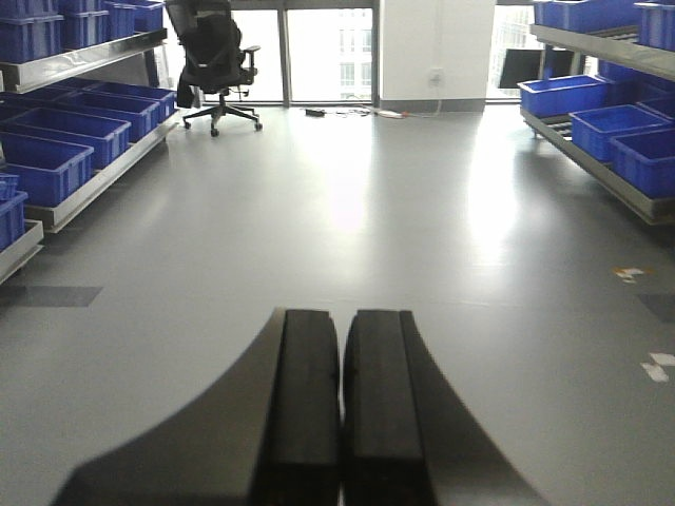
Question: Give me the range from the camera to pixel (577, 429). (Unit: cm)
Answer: 138 cm

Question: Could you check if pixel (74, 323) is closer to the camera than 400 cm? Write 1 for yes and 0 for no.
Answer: 1

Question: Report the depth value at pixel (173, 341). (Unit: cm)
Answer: 161 cm

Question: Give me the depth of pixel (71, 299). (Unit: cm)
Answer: 184 cm

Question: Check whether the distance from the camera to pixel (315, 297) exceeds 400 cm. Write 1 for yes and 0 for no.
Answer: 0

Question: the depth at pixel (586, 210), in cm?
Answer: 256 cm

